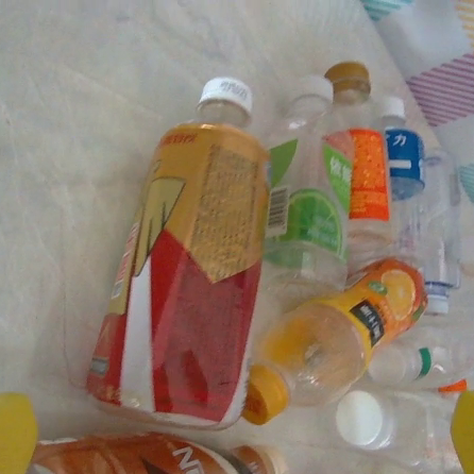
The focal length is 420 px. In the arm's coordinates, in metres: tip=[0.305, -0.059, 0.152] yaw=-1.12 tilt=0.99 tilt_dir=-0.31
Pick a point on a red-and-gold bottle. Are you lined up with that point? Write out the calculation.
Red-and-gold bottle: pixel (187, 287)
Spot straight below the gripper: (22, 377)
Offset right in the picture ≈ 0.043 m
Offset up in the picture ≈ 0.039 m
Picture right, in the arm's axes = (cos(yaw), sin(yaw)) = (cos(-1.12), sin(-1.12)) = (0.436, -0.900)
Picture up, in the arm's axes = (-sin(yaw), cos(yaw)) = (0.900, 0.436)
Move = offset right × picture right + offset up × picture up = 0.043 × (0.436, -0.900) + 0.039 × (0.900, 0.436) = (0.054, -0.022) m
New position = tip + move = (0.305, -0.059) + (0.054, -0.022) = (0.359, -0.081) m
Distance to move = √(0.054² + (-0.022)²) = 0.058 m
Lined up (within 0.02 m)? 0.058 ≥ 0.02, so no
